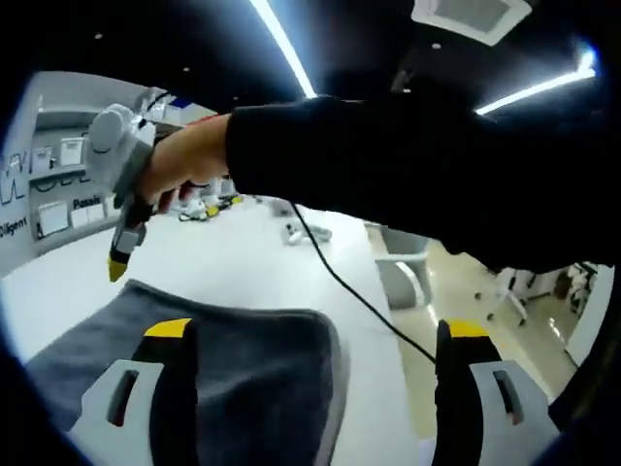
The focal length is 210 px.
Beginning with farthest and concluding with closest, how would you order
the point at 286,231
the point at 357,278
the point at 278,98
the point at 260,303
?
1. the point at 278,98
2. the point at 286,231
3. the point at 357,278
4. the point at 260,303

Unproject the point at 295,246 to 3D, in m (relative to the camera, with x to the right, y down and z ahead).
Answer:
(-0.043, 0.032, 0.480)

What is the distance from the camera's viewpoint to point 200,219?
2.582 feet

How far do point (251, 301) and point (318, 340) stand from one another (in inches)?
4.81

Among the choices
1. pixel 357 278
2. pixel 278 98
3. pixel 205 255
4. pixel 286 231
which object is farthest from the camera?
pixel 278 98

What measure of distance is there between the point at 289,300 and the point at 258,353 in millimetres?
102

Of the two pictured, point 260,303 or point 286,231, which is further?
point 286,231

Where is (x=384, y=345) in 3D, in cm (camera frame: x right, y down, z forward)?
(7.4, 11.7, 18.1)

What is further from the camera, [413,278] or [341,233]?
[413,278]

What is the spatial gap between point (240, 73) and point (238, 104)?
1.272 meters

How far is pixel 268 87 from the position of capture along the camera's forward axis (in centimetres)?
318.7

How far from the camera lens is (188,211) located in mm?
802

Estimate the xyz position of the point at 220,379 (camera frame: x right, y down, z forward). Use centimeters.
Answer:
(-7.8, 12.2, 12.5)

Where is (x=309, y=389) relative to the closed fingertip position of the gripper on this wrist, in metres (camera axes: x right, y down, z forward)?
(-0.001, 0.073, 0.002)

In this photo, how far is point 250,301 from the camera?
249mm

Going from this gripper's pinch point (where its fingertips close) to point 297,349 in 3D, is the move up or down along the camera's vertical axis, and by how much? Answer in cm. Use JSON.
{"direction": "down", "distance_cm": 5.5}

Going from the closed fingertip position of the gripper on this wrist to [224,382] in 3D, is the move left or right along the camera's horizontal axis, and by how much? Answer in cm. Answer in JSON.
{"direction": "left", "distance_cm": 7.1}

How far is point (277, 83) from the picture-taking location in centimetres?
305.2

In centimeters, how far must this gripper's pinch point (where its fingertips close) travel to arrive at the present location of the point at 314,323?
4.9

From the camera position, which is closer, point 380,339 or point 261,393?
point 261,393

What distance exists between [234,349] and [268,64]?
11.805 ft

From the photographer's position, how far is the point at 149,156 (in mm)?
132

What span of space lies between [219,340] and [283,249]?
0.967 feet

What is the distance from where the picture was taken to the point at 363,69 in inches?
104.15

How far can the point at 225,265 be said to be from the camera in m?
0.357

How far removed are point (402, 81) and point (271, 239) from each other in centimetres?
400.4

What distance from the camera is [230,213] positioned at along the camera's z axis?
3.040ft
